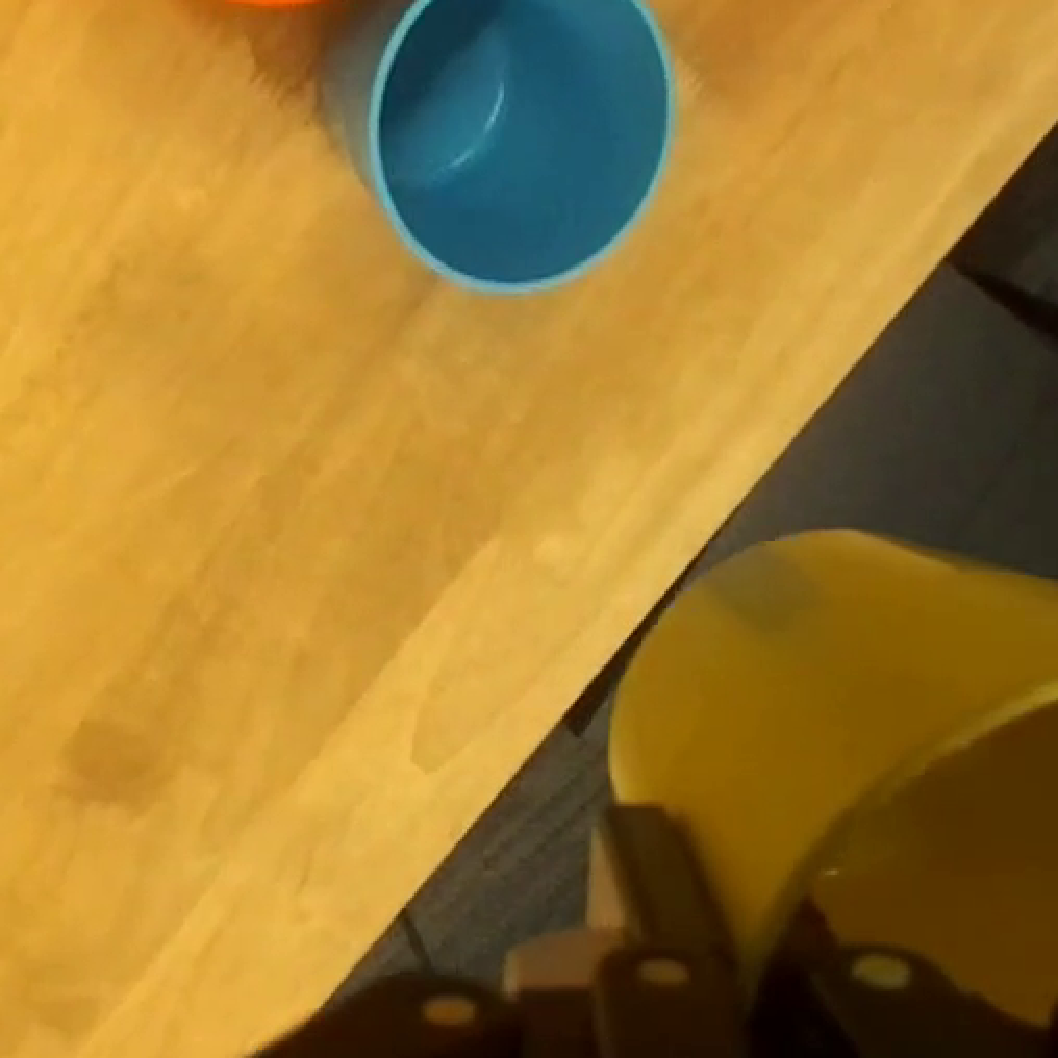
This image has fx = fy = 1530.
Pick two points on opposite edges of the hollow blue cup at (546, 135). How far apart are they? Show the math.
Physical size ≈ 8.1 cm
Edge pixels: (344, 135), (671, 135)
Size in the image = 671 − 344 = 327 px
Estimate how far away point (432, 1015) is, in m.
0.12
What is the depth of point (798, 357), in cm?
51.0
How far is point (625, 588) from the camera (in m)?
0.53
